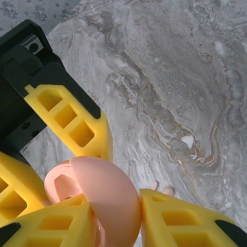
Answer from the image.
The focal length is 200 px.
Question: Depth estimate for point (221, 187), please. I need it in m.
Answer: 0.289 meters

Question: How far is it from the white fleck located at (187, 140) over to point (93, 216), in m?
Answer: 0.276 meters

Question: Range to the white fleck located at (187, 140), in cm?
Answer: 33.1 centimeters

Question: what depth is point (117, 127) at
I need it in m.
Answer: 0.391 meters

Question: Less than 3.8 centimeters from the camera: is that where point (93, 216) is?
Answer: no

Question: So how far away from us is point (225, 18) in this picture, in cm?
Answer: 38.2 centimeters

